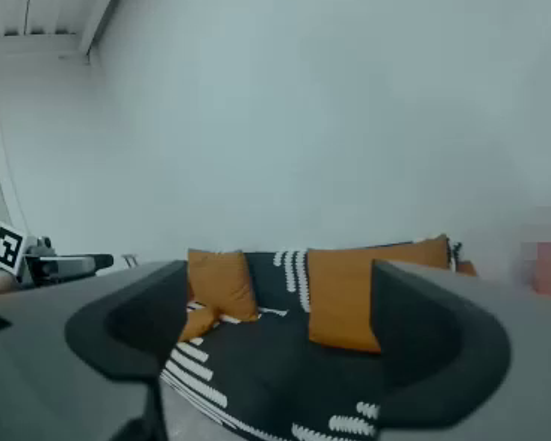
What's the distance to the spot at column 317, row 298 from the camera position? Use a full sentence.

The spot at column 317, row 298 appears at a camera distance of 88.1 centimetres.

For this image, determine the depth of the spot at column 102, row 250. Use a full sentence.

Judging by eye, the spot at column 102, row 250 is 166.0 centimetres from the camera.

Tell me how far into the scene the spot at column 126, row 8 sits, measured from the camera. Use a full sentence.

From where the picture was taken, the spot at column 126, row 8 is about 98.1 centimetres away.

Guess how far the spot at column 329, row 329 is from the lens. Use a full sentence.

The camera is separated from the spot at column 329, row 329 by 83.4 centimetres.

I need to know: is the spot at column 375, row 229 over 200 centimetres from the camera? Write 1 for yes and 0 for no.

0

